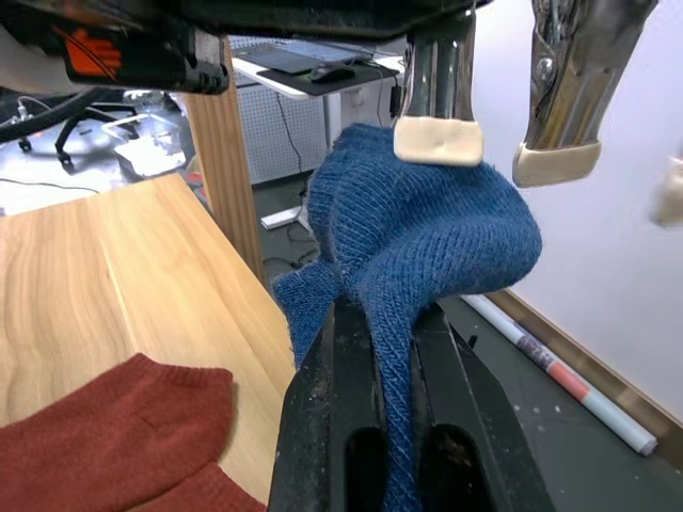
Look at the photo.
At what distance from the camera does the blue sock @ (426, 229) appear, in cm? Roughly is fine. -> 9
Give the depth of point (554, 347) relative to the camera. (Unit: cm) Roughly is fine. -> 100
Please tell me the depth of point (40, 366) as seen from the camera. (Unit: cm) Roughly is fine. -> 29
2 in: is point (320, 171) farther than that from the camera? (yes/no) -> Yes
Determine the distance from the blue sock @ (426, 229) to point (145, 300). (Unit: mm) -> 314
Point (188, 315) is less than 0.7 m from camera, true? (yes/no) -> Yes
